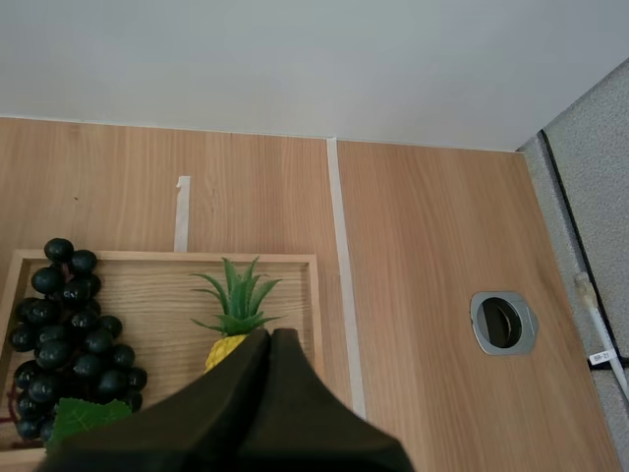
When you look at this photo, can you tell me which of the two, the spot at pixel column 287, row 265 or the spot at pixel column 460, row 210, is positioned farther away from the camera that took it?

The spot at pixel column 460, row 210

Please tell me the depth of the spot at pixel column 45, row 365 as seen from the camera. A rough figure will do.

26 centimetres

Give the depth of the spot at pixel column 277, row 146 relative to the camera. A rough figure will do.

44 centimetres

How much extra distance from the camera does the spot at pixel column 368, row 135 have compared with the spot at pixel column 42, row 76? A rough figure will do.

12 centimetres

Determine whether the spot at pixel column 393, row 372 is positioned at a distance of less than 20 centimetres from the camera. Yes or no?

No

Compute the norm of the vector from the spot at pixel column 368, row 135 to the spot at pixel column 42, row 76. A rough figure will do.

33 centimetres

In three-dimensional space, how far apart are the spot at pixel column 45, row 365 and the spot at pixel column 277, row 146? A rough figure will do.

30 centimetres

